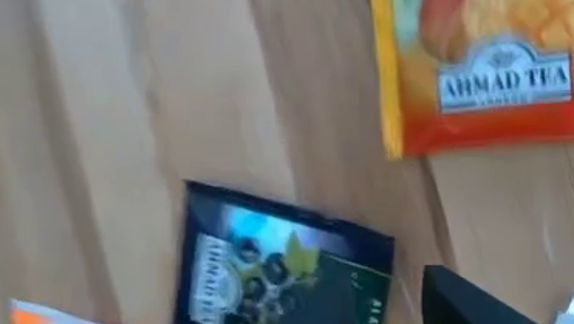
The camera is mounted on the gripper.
Input: What depth does the camera see the dark sachet near x=262, y=298 at in inches? Just the number.
Output: 6
Input: How do the point at x=242, y=253 and the point at x=444, y=287 compare, which is closer to the camera?
Output: point at x=444, y=287
Input: Say which is more distant from the camera: the point at x=223, y=17 or the point at x=59, y=101.
Output: point at x=59, y=101
Input: How far does the camera sit from the point at x=478, y=253 in inches? Just the number.
Output: 5
Input: I'm trying to tell which is farther from the camera, the point at x=42, y=323 or the point at x=508, y=191.
Output: point at x=42, y=323
